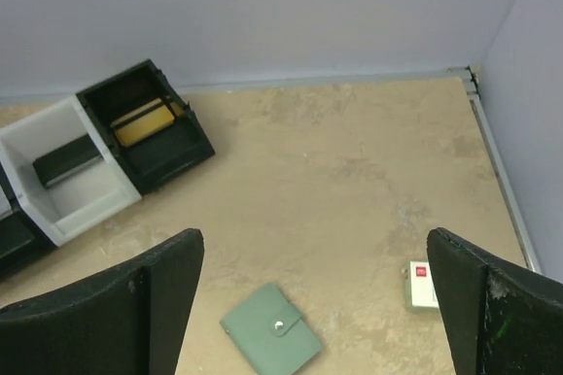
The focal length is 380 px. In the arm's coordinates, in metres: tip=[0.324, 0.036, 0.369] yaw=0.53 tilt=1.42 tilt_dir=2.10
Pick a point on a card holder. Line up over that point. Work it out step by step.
Card holder: at (271, 335)
Spot straight below the gripper: (321, 356)
Offset right in the image ≈ -0.058 m
Offset up in the image ≈ 0.021 m
Image right, in the arm's axes = (cos(yaw), sin(yaw)) = (cos(0.53), sin(0.53)) = (0.863, 0.506)
Image up, in the arm's axes = (-sin(yaw), cos(yaw)) = (-0.506, 0.863)
Move = offset right · image right + offset up · image up = -0.058 · (0.863, 0.506) + 0.021 · (-0.506, 0.863) = (-0.061, -0.011) m
Target = tip + move = (0.324, 0.036) + (-0.061, -0.011) = (0.263, 0.025) m
Distance to move = √((-0.061)² + (-0.011)²) = 0.062 m
Lined up before moving (within 0.02 m)? 0.062 ≥ 0.02, so no
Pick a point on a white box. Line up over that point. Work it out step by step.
White box: at (421, 286)
Spot straight below the gripper: (321, 356)
Offset right in the image ≈ 0.123 m
Offset up in the image ≈ 0.075 m
Image right, in the arm's axes = (cos(yaw), sin(yaw)) = (cos(0.53), sin(0.53)) = (0.863, 0.506)
Image up, in the arm's axes = (-sin(yaw), cos(yaw)) = (-0.506, 0.863)
Move = offset right · image right + offset up · image up = 0.123 · (0.863, 0.506) + 0.075 · (-0.506, 0.863) = (0.068, 0.127) m
Target = tip + move = (0.324, 0.036) + (0.068, 0.127) = (0.392, 0.163) m
Distance to move = √(0.068² + 0.127²) = 0.144 m
Lined up before moving (within 0.02 m)? 0.144 ≥ 0.02, so no
